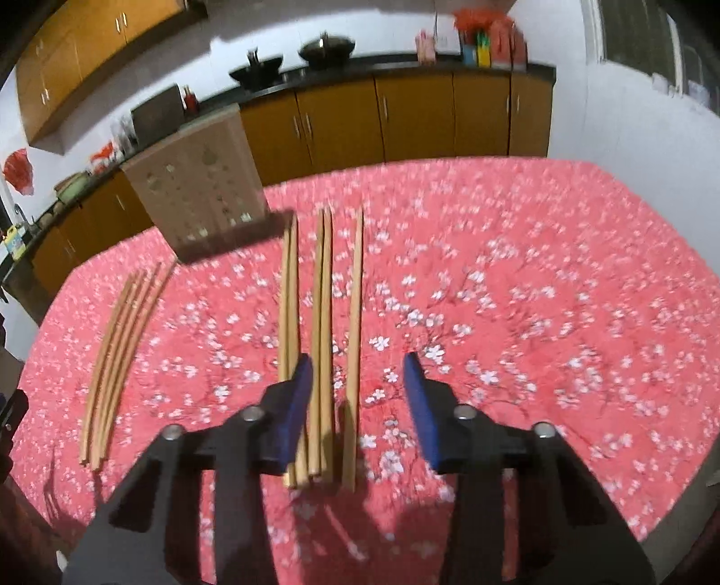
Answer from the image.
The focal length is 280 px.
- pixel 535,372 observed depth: 14.5 centimetres
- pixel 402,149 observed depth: 131.3 centimetres
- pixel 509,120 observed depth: 122.4 centimetres
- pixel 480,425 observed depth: 7.0 centimetres
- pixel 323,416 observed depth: 14.8 centimetres
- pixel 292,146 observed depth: 120.4 centimetres
